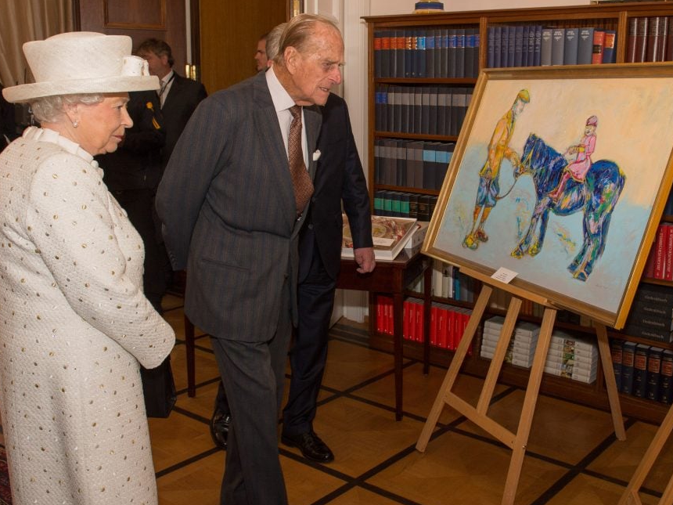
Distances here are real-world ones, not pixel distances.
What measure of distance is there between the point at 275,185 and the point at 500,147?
1.13 metres

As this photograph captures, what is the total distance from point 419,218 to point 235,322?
7.62ft

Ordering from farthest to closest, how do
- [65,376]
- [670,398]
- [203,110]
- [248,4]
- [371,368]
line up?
1. [248,4]
2. [371,368]
3. [670,398]
4. [203,110]
5. [65,376]

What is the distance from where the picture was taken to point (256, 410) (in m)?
2.44

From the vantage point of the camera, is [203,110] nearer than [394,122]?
Yes

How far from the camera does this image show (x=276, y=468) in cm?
247

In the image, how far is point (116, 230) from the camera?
1.78 metres

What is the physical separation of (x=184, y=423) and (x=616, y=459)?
1.88 meters

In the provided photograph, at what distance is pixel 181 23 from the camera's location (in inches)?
238

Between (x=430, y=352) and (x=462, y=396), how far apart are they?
1.60 ft

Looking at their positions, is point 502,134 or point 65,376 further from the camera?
point 502,134

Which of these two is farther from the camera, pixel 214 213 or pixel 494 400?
pixel 494 400

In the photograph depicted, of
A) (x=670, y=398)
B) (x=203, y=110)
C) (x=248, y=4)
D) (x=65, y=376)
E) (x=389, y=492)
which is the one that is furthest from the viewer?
(x=248, y=4)

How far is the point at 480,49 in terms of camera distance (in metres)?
4.10

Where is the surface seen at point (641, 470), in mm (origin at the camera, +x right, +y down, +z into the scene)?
(949, 677, 2477)

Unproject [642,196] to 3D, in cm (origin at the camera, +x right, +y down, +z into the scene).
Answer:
(98, -18, 254)

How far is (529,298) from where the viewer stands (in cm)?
280

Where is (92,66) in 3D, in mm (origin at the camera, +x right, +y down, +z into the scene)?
(-533, -406, 1765)

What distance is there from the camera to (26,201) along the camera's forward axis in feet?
5.45

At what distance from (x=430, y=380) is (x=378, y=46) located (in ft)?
6.13

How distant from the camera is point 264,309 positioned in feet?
7.94

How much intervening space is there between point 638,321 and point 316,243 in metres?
1.60

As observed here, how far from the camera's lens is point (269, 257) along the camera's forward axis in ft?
7.96
